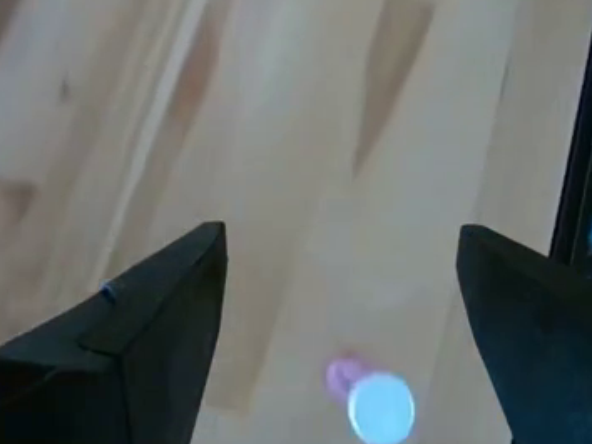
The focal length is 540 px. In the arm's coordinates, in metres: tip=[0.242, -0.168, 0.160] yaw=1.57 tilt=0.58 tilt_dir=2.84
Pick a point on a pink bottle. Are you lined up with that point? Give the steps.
Pink bottle: pixel (370, 403)
Where the gripper would land: (258, 259)
Error right in the picture: about 0.039 m
Error up in the picture: about -0.058 m
Picture right, in the arm's axes = (cos(yaw), sin(yaw)) = (cos(1.57), sin(1.57)) = (0.001, 1.000)
Picture up, in the arm's axes = (-sin(yaw), cos(yaw)) = (-1.000, 0.001)
Move = error right * picture right + error up * picture up = 0.039 * (0.001, 1.000) + (-0.058) * (-1.000, 0.001) = (0.058, 0.039) m
Target = tip + move = (0.242, -0.168) + (0.058, 0.039) = (0.300, -0.129) m
Distance to move = sqrt(0.058^2 + 0.039^2) = 0.070 m
Lined up (within 0.02 m)? 0.070 >= 0.02, so no
